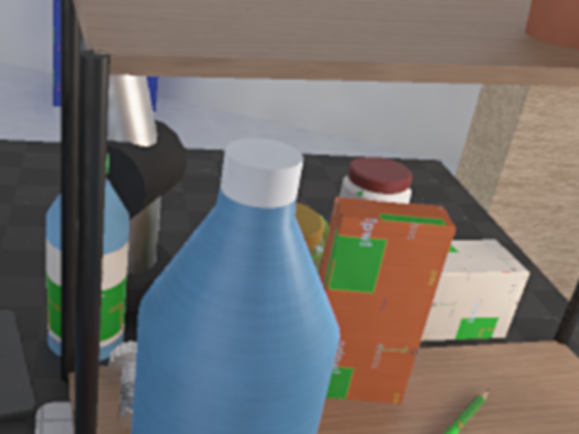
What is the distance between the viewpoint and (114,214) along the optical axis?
0.586m

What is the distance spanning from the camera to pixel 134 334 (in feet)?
2.214

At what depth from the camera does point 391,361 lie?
0.615 metres

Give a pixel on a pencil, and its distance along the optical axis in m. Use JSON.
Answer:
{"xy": [455, 428], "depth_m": 0.613}

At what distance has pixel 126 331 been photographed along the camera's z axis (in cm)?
67.7

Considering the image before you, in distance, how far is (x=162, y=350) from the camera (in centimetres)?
29.5
